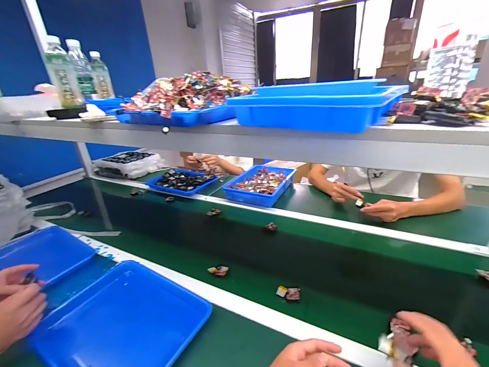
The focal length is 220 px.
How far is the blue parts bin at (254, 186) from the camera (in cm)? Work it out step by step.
Edge pixels: (222, 189), (295, 170)
Real size ≈ 37.7 cm
Size in pixels = √((295 - 222)² + (189 - 170)²) = 75 px
Depth = focal length · real size / size in pixels = 220 · 37.7 / 75 = 110.6 cm
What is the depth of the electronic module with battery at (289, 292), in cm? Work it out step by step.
Edge pixels: (275, 293), (300, 295)
Real size ≈ 6.2 cm
Size in pixels = √((300 - 275)² + (295 - 293)²) = 25 px
Depth = focal length · real size / size in pixels = 220 · 6.2 / 25 = 54.6 cm
